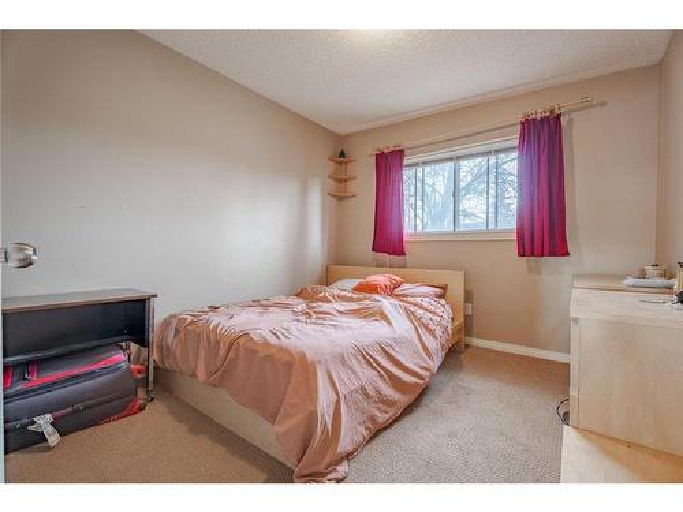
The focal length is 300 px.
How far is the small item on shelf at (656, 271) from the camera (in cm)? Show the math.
Edge pixels: (643, 269), (665, 269)
Physical size ≈ 13.7 cm
Apparent size = 665 − 643 = 22 px
Distance from the camera = focal length × physical size ÷ apparent size = 300 × 13.7 ÷ 22 = 186.8 cm
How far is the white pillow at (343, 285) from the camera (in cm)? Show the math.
Edge pixels: (329, 286), (361, 278)
Physical size ≈ 34.5 cm
Apparent size = √((361 − 329)² + (286 − 278)²) = 33 px
Distance from the camera = focal length × physical size ÷ apparent size = 300 × 34.5 ÷ 33 = 313.6 cm
